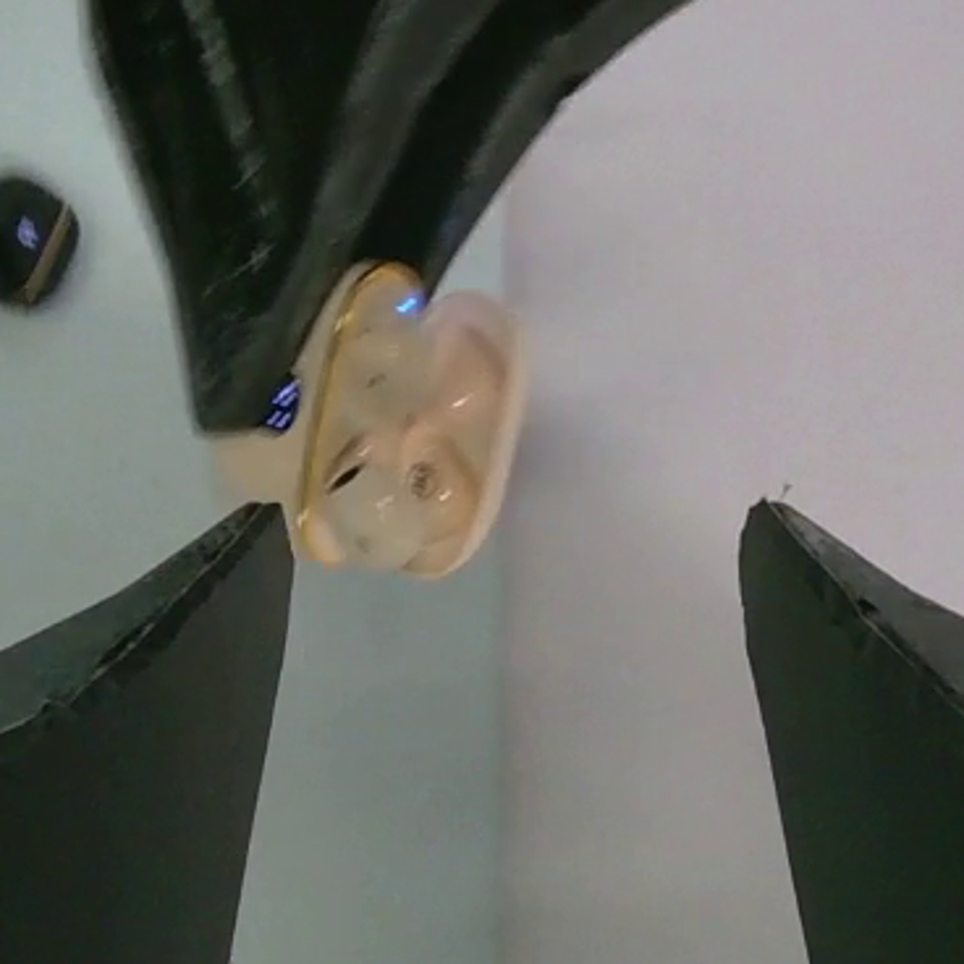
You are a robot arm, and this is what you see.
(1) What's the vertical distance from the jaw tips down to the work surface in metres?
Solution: The tips are 0.332 m up.
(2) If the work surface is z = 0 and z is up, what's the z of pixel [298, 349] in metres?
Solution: It's 0.282 m up.
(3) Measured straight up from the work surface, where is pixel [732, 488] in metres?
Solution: Its height is 0.157 m.
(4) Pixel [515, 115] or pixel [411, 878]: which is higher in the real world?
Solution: Pixel [515, 115] is higher.
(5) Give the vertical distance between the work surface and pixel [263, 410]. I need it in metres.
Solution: It's 0.275 m up.
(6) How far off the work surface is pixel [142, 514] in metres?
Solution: Its height is 0.000 m.
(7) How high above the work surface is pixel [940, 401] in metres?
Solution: Its height is 0.281 m.
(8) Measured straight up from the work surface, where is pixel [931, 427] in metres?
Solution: It's 0.275 m up.
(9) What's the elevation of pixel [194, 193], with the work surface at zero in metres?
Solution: It's 0.269 m up.
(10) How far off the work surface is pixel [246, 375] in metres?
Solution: Its height is 0.275 m.
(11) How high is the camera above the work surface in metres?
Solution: The camera is at 0.413 m.
